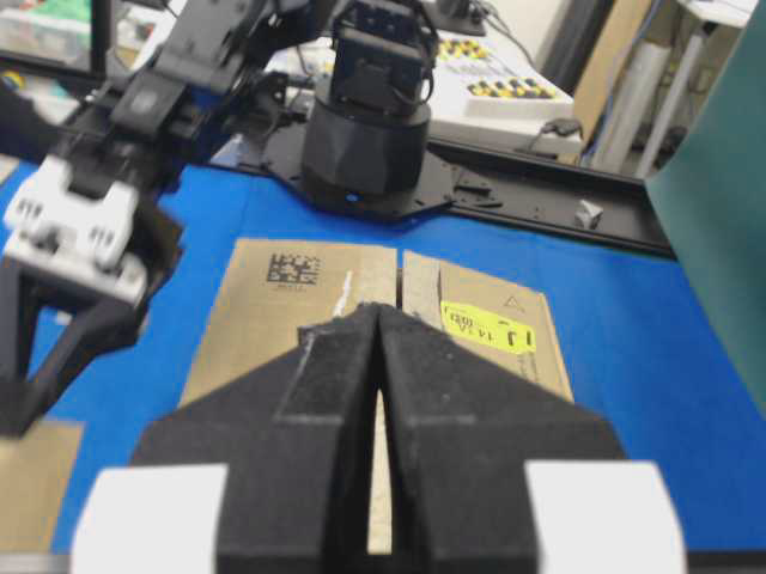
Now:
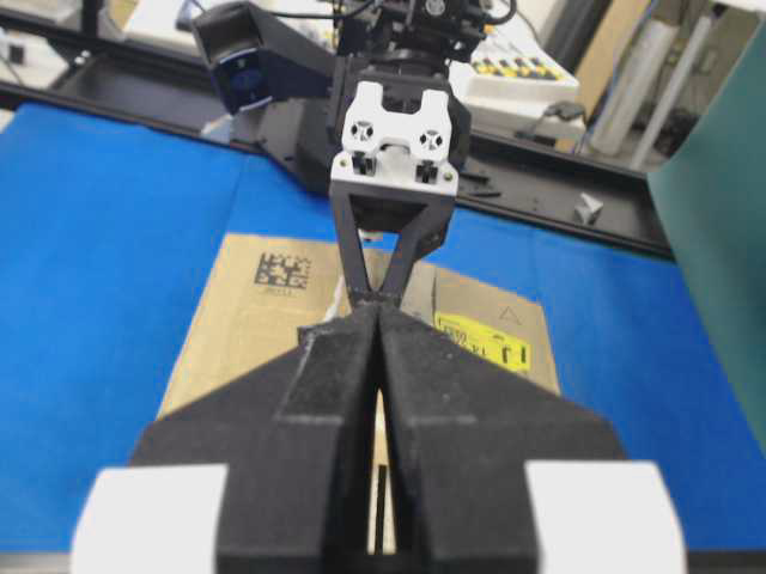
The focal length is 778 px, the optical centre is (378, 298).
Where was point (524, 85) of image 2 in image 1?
[520, 104]
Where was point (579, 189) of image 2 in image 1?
[579, 197]
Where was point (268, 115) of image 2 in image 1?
[273, 138]
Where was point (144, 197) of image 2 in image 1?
hidden
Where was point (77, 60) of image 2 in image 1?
[87, 98]
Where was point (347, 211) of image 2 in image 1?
moved
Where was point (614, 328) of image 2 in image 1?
[620, 324]
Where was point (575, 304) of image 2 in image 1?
[580, 303]
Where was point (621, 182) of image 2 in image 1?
[620, 189]
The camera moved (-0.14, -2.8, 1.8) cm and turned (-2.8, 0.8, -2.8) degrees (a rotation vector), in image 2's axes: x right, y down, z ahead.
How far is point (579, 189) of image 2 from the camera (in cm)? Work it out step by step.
Match in image 1: (579, 197)
Lens distortion: small
Corrected for the turn = (579, 197) rotated by (2.8, -0.8, 2.8) degrees = (575, 168)
Disparity in y = 168 - 189 = -21 px
Pixels from centre = 168 - 298 = -130 px
Depth = (focal length · move down - pixels from centre · move ahead) / disparity = (778 · (-2.8) - (-130) · 1.8) / (-21) = (-2178.4 - (-234)) / (-21) = -1944.4 / (-21) = 92.6 cm
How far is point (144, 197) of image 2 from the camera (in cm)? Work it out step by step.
Match in image 1: hidden, so can't triangulate
Depth by eye ≈ 68.5 cm
